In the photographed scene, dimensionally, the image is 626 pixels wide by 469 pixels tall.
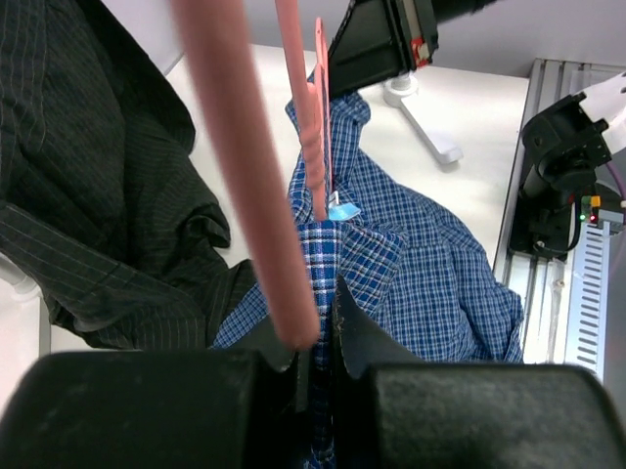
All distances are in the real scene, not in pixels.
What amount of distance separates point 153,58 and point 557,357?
888 millimetres

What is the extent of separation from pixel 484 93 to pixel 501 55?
10.4cm

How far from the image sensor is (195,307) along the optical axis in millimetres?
460

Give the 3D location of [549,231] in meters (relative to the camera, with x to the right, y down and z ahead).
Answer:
(0.300, -0.005, 0.492)

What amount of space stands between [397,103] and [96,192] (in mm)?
489

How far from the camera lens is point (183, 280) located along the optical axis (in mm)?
536

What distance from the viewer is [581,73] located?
0.65 m

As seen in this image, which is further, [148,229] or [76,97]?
[148,229]

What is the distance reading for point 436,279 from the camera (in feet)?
1.02

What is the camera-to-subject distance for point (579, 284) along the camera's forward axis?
468 mm

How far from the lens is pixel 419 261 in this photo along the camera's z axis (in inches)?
12.10

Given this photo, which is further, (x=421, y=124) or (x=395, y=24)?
(x=421, y=124)

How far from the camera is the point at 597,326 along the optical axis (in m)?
0.44

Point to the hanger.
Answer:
[245, 176]

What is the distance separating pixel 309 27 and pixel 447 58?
0.949 ft

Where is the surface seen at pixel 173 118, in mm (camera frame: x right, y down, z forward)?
(-252, -203, 663)

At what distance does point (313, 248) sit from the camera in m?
0.12

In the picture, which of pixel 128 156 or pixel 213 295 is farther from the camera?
pixel 128 156
